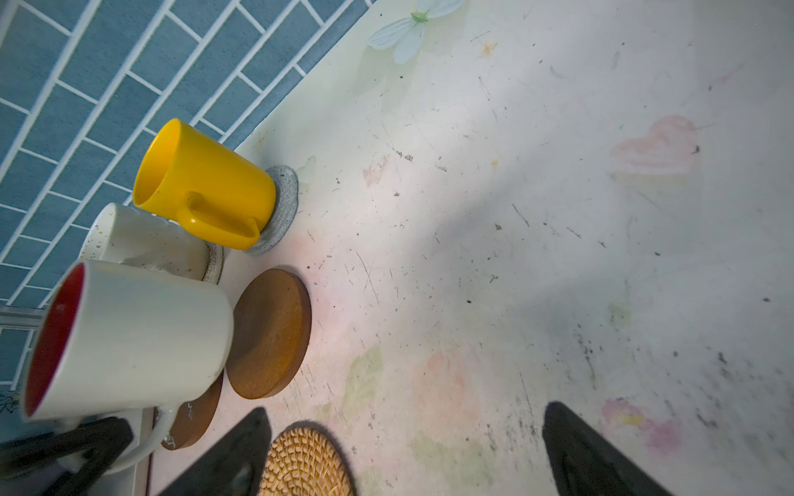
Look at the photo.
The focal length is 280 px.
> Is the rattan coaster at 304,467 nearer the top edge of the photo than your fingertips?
no
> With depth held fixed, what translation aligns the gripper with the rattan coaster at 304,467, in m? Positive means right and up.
[-0.071, -0.130]
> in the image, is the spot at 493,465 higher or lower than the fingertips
lower
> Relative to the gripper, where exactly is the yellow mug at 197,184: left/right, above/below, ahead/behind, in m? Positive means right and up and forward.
[-0.174, 0.033, 0.180]
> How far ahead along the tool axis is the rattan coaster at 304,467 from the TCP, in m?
0.057
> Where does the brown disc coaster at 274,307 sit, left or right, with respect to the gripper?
left
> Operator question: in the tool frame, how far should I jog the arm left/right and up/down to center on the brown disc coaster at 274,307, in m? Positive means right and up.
[-0.118, -0.067]
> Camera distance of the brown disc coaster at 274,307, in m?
0.260
